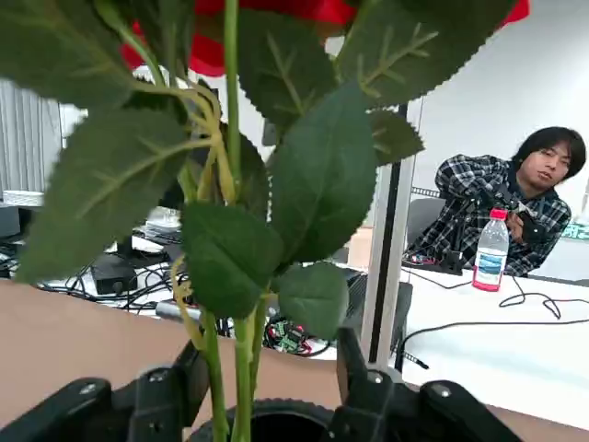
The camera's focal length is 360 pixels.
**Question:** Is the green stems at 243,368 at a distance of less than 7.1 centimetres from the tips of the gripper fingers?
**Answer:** yep

